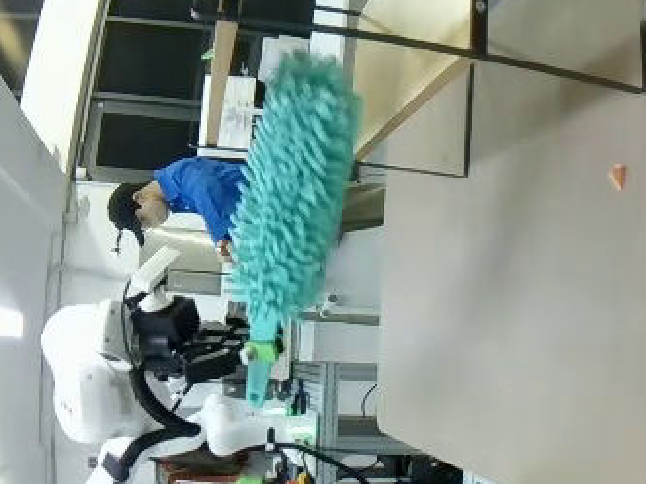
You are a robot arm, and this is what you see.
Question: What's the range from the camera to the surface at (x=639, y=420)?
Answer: roughly 19.3 in

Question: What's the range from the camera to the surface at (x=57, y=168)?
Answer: roughly 211.2 in

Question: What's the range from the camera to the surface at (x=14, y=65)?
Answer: roughly 209.6 in

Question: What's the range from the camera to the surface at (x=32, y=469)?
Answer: roughly 191.1 in

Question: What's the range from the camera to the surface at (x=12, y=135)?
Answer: roughly 167.4 in

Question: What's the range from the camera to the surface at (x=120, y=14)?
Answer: roughly 208.4 in

